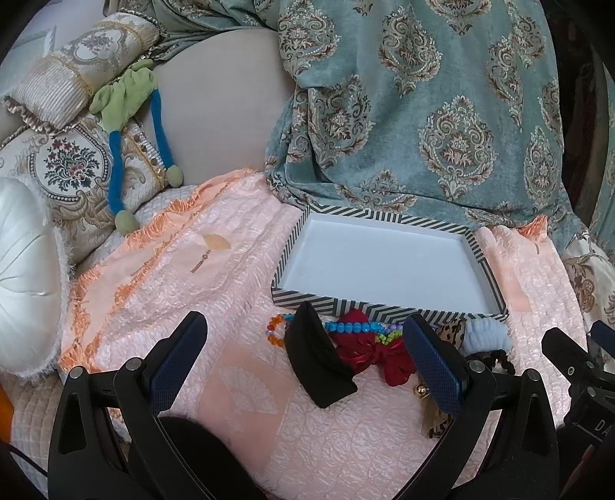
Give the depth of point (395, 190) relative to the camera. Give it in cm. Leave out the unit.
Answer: 50
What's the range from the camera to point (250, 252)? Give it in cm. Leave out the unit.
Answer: 37
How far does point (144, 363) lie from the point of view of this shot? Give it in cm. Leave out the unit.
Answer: 6
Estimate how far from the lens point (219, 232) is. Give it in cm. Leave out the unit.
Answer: 44
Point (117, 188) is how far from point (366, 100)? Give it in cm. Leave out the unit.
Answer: 66
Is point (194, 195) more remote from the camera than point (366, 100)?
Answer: Yes
